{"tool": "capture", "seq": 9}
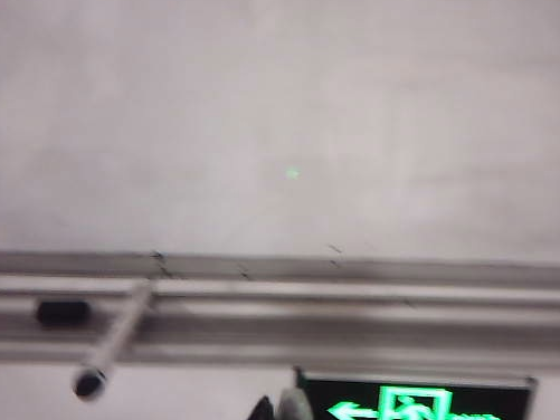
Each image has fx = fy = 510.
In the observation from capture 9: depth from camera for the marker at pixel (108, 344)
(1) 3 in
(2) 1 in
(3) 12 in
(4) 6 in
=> 3
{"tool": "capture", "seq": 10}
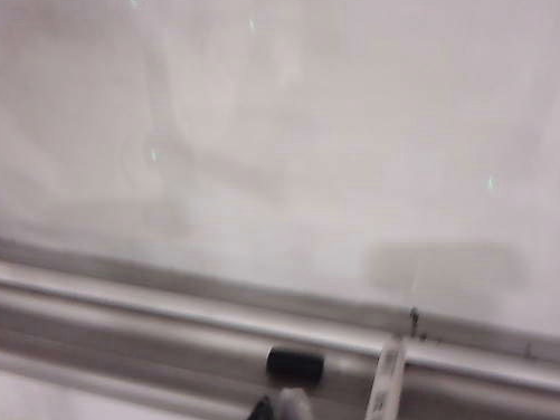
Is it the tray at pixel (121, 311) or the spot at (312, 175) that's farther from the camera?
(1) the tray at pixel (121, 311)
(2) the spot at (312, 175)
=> 1
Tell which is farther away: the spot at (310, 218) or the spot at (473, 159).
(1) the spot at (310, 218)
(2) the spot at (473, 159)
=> 1
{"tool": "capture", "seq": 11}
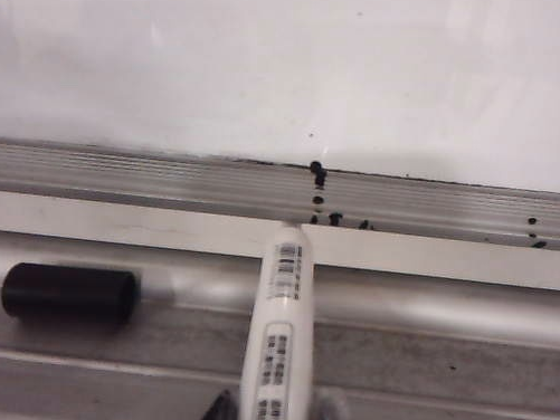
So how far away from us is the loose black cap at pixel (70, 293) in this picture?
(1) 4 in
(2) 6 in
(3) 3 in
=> 2
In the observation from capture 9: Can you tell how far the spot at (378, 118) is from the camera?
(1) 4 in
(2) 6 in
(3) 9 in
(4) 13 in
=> 4
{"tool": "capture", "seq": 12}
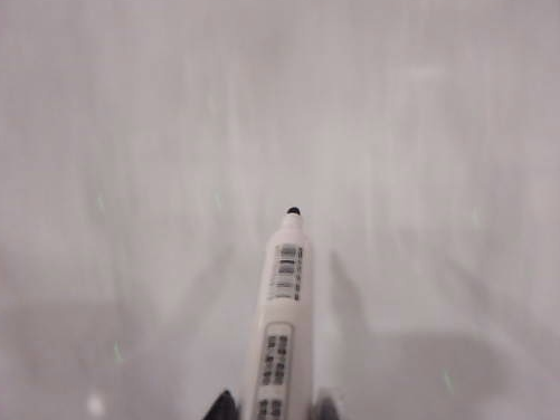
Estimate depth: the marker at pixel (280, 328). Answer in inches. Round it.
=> 4 in.
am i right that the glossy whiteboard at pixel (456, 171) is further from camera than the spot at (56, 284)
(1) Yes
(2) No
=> 2
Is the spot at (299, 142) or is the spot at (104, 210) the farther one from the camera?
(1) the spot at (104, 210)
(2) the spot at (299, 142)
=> 1
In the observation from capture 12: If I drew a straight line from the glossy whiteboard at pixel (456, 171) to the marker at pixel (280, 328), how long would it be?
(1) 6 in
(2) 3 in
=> 1
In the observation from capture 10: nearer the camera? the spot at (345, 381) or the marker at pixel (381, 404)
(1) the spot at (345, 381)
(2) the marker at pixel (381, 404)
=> 2
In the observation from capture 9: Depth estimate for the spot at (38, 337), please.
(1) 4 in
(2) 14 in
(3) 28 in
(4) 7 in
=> 2
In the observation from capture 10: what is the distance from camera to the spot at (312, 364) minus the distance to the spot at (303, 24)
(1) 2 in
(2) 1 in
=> 1
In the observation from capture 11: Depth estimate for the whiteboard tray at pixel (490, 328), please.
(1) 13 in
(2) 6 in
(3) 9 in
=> 2
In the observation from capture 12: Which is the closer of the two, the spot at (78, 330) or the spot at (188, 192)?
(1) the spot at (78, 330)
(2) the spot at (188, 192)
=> 2
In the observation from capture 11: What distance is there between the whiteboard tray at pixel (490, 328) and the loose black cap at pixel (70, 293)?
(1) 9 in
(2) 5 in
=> 2
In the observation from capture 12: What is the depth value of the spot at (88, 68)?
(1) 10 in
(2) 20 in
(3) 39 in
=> 1
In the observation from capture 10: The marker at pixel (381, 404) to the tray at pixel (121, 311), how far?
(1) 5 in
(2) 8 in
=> 2
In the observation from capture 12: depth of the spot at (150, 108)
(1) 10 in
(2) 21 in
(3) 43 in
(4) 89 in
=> 1
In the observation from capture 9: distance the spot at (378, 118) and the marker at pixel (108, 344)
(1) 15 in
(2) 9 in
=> 2
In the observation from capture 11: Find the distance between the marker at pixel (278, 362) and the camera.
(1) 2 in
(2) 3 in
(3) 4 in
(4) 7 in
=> 3
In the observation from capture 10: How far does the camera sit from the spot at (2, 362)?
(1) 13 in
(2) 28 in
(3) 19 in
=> 1
